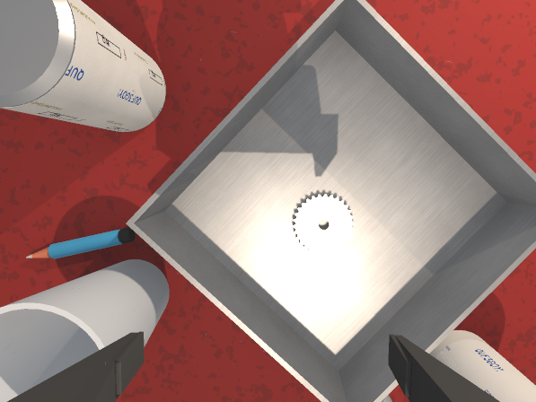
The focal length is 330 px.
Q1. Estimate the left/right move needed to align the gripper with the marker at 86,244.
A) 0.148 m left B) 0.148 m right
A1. A)

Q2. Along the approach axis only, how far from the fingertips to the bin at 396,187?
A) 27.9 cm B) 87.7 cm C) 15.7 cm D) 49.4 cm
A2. C)

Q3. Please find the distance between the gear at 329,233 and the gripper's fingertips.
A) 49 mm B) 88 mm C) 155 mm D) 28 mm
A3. C)

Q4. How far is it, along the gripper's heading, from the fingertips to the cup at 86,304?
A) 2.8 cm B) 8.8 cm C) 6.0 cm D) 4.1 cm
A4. C)

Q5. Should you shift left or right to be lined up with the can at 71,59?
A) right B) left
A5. B)

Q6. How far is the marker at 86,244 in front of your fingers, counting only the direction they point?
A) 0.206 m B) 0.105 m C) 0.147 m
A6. C)

